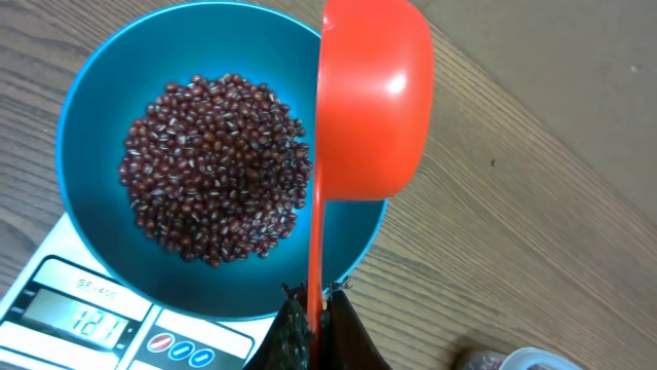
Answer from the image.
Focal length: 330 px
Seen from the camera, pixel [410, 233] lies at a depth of 32 cm.
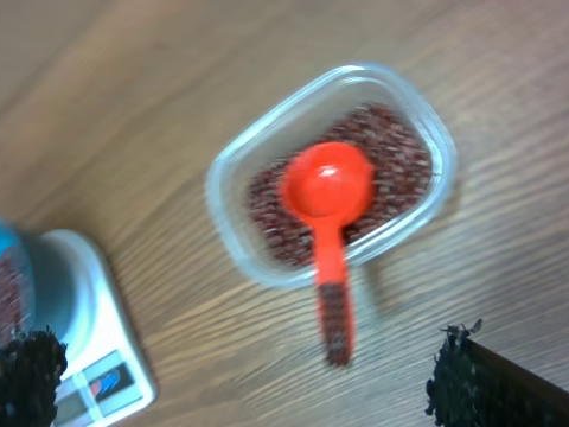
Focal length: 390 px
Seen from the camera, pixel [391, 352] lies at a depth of 30 cm.
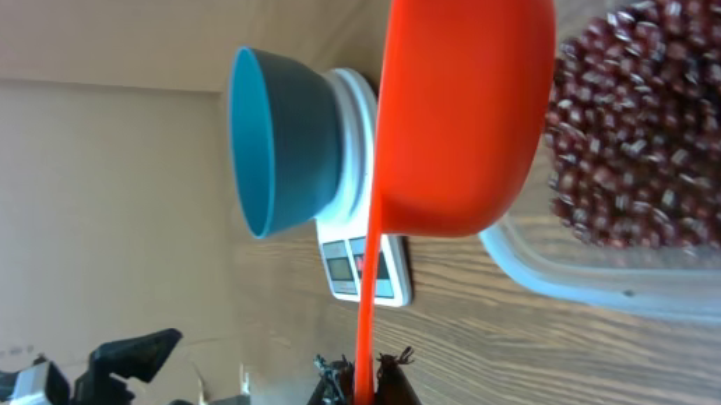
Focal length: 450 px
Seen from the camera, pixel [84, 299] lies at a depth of 102 cm.
